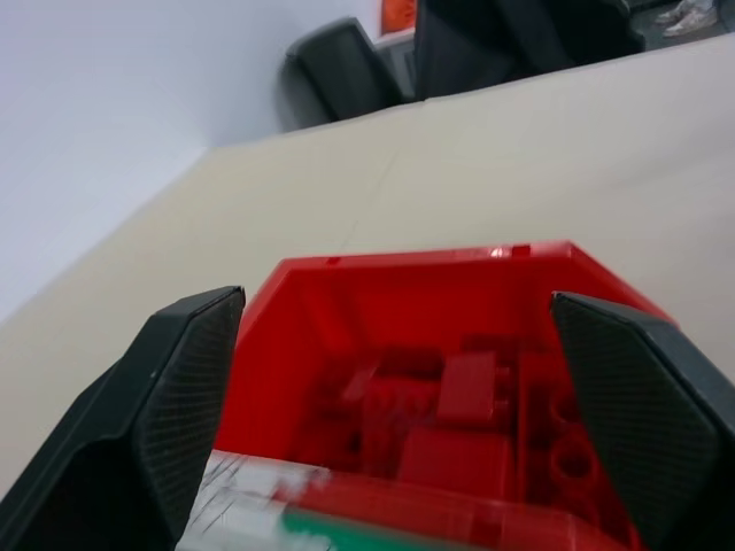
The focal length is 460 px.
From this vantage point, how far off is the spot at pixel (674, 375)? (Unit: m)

0.064

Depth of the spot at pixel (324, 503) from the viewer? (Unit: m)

0.125

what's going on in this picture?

two dark gripper fingers are over a red bin with red plastic pieces inside, sitting on a pale tabletop, with a clear-looking item with red, white and green parts in front.

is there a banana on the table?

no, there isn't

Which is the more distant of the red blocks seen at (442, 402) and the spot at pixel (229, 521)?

red blocks seen at (442, 402)

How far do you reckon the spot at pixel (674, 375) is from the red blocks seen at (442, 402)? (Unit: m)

0.118

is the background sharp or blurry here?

a bit blurry

